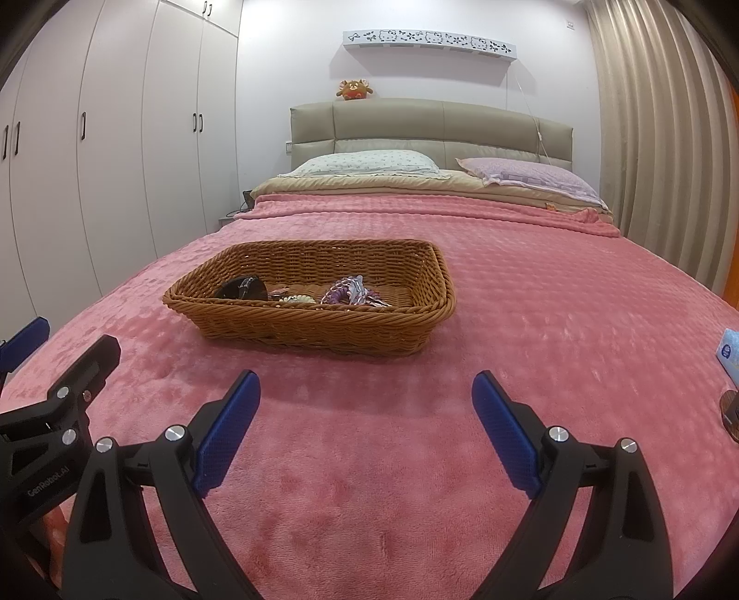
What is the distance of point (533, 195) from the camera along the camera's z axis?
1.043 meters

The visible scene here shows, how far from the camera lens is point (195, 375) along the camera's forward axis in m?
0.222

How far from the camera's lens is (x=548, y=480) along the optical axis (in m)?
0.047

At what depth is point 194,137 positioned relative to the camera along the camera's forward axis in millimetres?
1274

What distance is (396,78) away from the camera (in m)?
1.472

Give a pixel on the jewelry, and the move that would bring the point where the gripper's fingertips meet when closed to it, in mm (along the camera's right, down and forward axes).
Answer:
[351, 292], offset (-18, -44, 164)

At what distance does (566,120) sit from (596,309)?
6.826 ft

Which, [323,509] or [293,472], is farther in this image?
[293,472]

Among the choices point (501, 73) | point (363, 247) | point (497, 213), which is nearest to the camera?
point (363, 247)

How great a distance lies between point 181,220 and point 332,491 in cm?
168.2

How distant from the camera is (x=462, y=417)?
186mm

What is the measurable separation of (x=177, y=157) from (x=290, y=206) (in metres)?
0.911

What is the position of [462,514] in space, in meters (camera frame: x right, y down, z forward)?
(0.052, 0.119, 0.119)

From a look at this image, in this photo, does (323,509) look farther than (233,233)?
No

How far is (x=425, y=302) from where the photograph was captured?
27.8cm

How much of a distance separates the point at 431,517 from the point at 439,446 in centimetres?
5.2

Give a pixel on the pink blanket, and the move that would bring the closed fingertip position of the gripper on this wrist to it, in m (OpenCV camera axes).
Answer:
(531, 323), offset (0.189, -0.009, 0.163)

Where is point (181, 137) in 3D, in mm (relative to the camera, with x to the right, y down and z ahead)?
(-1070, -932, 1170)

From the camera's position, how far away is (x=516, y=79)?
1345mm
